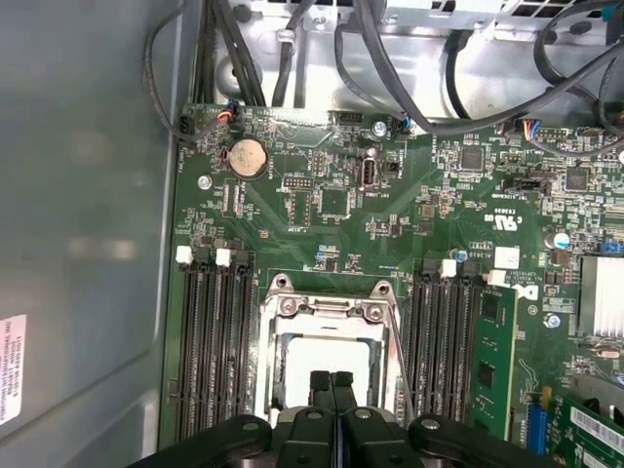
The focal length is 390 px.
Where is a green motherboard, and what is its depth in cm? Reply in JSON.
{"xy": [343, 202], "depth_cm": 21.3}
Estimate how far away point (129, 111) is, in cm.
16.3
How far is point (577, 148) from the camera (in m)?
0.21
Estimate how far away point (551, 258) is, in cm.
20.9
